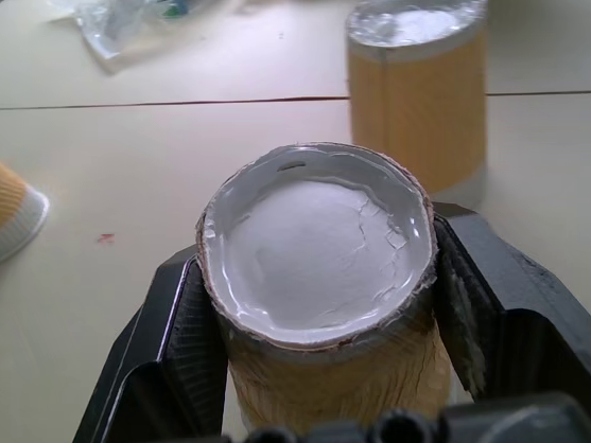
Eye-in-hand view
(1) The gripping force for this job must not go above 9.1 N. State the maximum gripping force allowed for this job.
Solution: 9.1 N
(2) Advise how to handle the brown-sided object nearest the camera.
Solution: Grip gently to avoid crushing it.
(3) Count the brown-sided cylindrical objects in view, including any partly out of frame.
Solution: There are three brown-sided cylindrical objects in view.
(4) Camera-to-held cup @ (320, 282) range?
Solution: 7.8 cm
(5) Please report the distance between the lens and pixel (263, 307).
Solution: 7.6 cm
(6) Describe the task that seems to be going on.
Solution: The gripper seems to be grasping a brown-sided cup to pick it up or move it.
